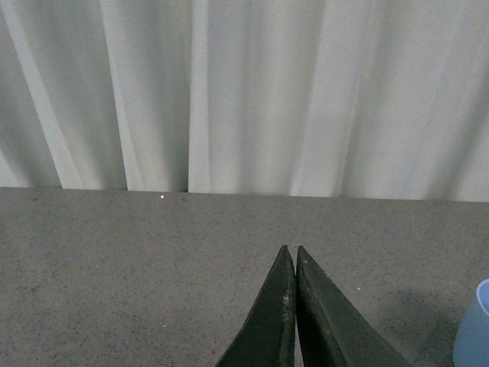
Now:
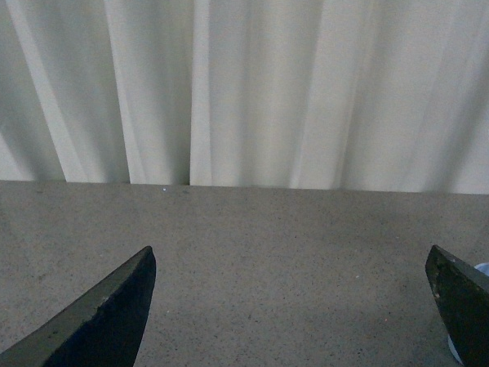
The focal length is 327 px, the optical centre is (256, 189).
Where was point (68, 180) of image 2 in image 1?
[64, 186]
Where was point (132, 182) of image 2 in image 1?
[129, 189]
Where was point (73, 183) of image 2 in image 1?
[69, 190]
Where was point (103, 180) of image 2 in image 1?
[100, 187]
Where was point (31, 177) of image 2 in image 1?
[26, 184]
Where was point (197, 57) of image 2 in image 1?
[196, 63]
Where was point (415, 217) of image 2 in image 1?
[417, 226]
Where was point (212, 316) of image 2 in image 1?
[210, 331]
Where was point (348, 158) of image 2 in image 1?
[349, 165]
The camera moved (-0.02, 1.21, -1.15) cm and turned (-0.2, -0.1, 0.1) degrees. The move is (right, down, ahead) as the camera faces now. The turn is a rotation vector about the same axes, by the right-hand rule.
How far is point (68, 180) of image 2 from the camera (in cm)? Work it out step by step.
Match in image 1: (64, 186)
Lens distortion: small
With the camera's turn undone = (64, 186) rotated by (0.2, 0.1, -0.1) degrees = (65, 185)
Disparity in y = 185 - 180 = 5 px, too small to triangulate
Estimated depth: about 67.8 cm
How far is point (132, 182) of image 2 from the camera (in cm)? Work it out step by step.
Match in image 1: (129, 189)
Lens distortion: small
With the camera's turn undone = (129, 189) rotated by (0.2, 0.1, -0.1) degrees = (130, 188)
Disparity in y = 188 - 182 = 6 px, too small to triangulate
Estimated depth: about 67.6 cm
